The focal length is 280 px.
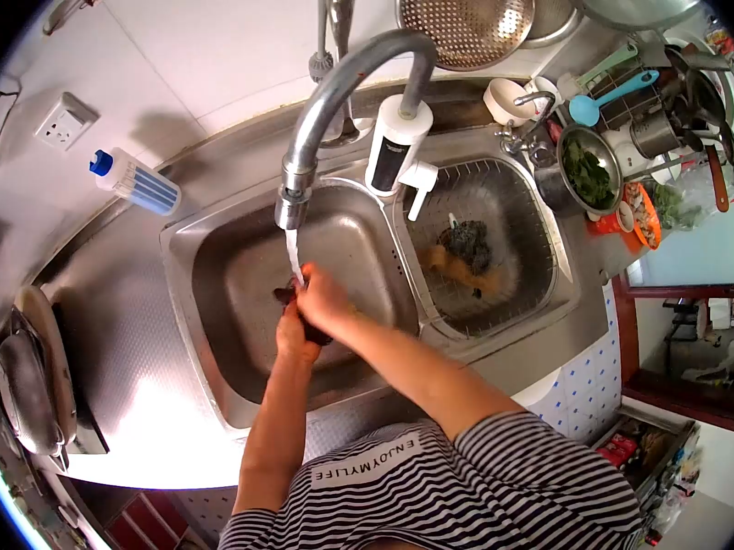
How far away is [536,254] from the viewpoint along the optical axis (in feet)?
1.722

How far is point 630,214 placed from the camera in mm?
419

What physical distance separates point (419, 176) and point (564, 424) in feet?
5.789

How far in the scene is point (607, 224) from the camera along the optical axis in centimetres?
47.4

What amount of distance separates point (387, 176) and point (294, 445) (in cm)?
39.3

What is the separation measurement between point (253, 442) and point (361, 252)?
43.5 cm

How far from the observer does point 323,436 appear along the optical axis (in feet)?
1.359

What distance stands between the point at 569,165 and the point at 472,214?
253 millimetres

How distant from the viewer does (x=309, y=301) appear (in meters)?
0.424

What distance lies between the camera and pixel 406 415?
1.435ft

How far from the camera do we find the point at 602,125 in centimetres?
35.8

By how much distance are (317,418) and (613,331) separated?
199.2 centimetres

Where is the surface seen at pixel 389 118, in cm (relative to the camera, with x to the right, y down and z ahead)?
(2.2, -16.1, 25.7)

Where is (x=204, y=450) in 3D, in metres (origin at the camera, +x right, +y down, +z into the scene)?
(-0.311, 0.325, 0.388)

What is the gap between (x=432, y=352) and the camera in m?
0.339

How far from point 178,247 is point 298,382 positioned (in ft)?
1.036

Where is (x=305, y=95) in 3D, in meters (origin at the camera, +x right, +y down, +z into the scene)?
(-0.106, -0.304, 0.397)

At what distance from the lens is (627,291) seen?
4.668 ft
